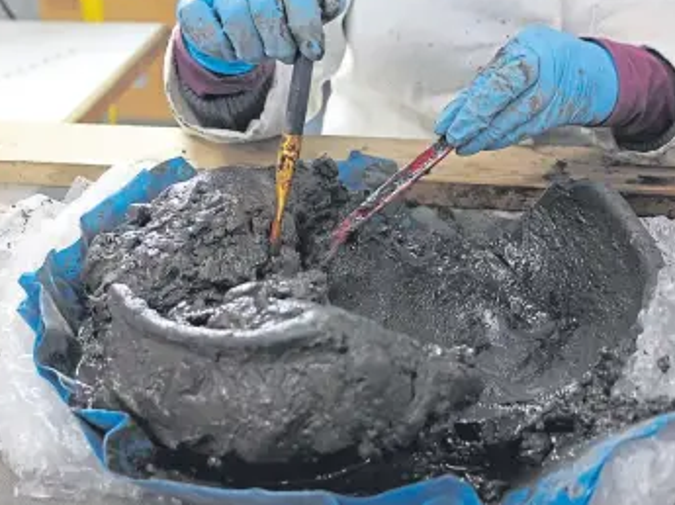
the blue nitrile glove near (533, 92) z distance from camera - 41 inches.
the maroon sleeve cuff near (642, 92) distance from lens - 43 inches.
distance the blue nitrile glove near (533, 92) to the paintbrush near (302, 87) - 6 inches.
nearest pick (point (272, 198), point (384, 16)) - Point (272, 198).
lens-to-point (405, 245) distance - 41 inches.
camera range to the paintbrush near (302, 87) - 40 inches.
point (157, 243) camera distance - 38 inches.
